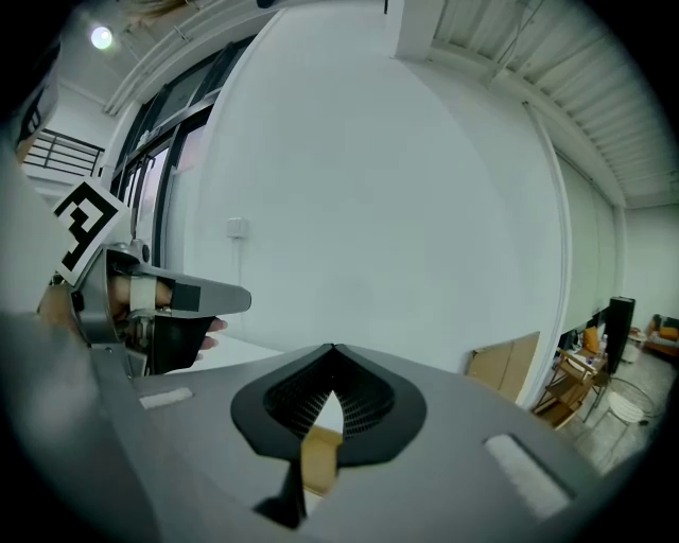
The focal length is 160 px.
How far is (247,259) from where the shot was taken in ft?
2.06

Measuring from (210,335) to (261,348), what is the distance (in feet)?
0.92

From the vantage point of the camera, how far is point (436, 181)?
1.754ft

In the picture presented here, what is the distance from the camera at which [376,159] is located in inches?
21.61

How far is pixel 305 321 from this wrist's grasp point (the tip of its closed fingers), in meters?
0.55

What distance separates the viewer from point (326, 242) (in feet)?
1.94

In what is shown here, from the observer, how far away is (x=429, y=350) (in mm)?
582

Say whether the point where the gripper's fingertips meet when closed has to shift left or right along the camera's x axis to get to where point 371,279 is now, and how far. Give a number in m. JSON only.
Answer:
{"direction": "right", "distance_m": 0.126}

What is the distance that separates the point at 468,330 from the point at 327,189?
0.83 metres

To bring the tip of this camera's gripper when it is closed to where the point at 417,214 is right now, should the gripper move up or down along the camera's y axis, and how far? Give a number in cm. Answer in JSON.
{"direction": "up", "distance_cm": 25.7}

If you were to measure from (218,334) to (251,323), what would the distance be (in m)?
0.19

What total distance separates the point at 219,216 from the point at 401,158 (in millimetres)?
835

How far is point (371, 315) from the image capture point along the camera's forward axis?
0.59 m

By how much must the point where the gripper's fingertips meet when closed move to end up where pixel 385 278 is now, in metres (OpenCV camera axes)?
(0.177, -0.018, 0.474)

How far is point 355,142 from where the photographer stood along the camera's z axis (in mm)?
549

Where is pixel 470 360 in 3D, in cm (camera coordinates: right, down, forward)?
(59.8, 41.7, 55.4)

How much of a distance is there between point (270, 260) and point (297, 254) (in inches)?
4.81

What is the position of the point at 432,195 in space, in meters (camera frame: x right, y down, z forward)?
(0.359, -0.285, 0.541)

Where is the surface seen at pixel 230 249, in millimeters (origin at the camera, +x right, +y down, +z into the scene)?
(-484, -86, 631)

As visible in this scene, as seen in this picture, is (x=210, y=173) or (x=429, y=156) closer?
(x=429, y=156)

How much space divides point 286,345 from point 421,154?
3.209 ft

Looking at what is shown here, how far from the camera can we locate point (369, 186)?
0.56 m

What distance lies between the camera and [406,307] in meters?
0.58
